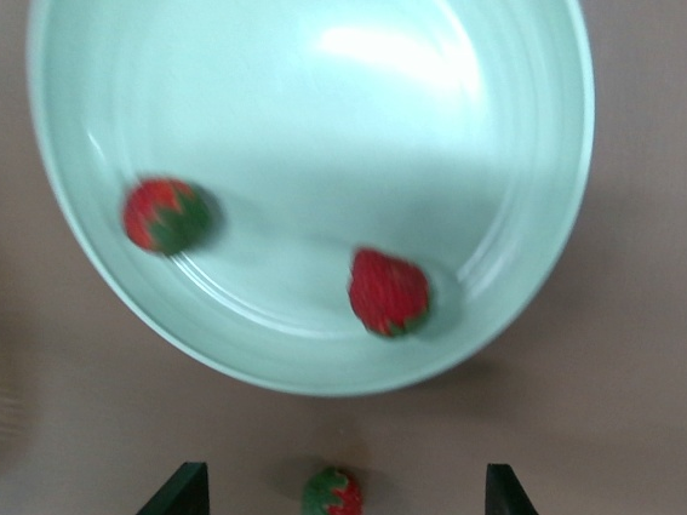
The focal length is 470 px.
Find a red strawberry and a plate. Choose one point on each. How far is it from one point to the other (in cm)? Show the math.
Red strawberry: pixel (389, 290), depth ≈ 17.4 cm
Plate: pixel (418, 130), depth ≈ 17.7 cm
Gap across the image ≈ 6.2 cm
Depth gap = 17.7 - 17.4 = 0.3 cm
Total distance = sqrt(gap across the image^2 + depth gap^2) = sqrt(6.2^2 + 0.3^2) = 6.2 cm
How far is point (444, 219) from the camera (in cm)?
18.7
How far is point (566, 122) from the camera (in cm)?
15.7
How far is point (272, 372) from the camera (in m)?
0.202
